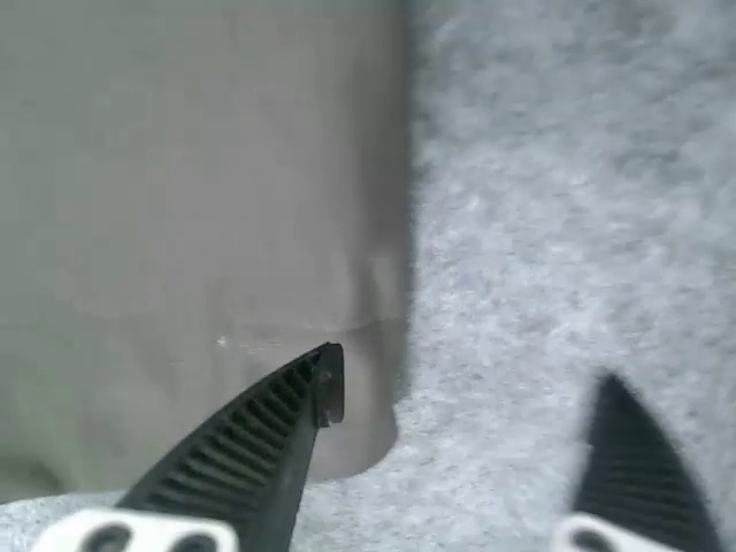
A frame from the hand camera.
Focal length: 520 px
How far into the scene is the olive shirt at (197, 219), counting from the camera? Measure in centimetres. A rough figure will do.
16 centimetres
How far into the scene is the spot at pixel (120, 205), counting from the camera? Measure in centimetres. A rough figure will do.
16 centimetres
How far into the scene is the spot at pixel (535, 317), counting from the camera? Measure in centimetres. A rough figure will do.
18 centimetres
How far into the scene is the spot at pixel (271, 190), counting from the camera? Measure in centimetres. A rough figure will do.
16 centimetres
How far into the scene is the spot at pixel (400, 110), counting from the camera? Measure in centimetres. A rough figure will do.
15 centimetres
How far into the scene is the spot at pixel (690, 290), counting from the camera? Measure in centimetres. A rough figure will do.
17 centimetres
